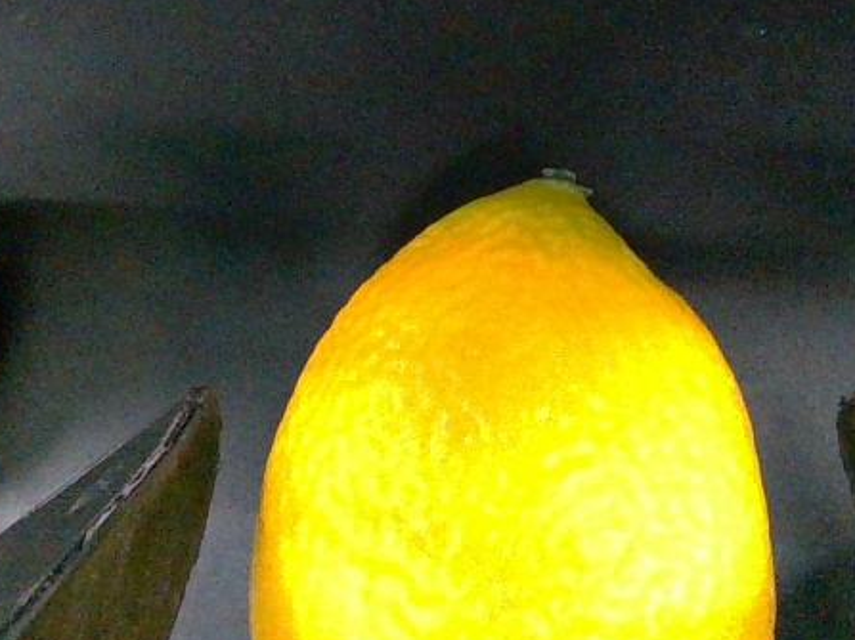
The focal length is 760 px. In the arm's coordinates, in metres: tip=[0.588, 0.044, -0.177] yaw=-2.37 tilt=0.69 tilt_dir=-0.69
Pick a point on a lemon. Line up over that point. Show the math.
Lemon: at (513, 505)
Where the gripper would land: (521, 418)
Error right in the image ≈ -0.001 m
Error up in the image ≈ -0.007 m
Image right, in the arm's axes = (cos(yaw), sin(yaw)) = (cos(-2.37), sin(-2.37)) = (-0.717, -0.697)
Image up, in the arm's axes = (-sin(yaw), cos(yaw)) = (0.697, -0.717)
Move = error right × image right + error up × image up = -0.001 × (-0.717, -0.697) + (-0.007) × (0.697, -0.717) = (-0.004, 0.006) m
Target = tip + move = (0.588, 0.044) + (-0.004, 0.006) = (0.584, 0.050) m
Distance to move = √((-0.004)² + 0.006²) = 0.007 m
Lined up before the move (within 0.02 m)? 0.007 < 0.02, so yes
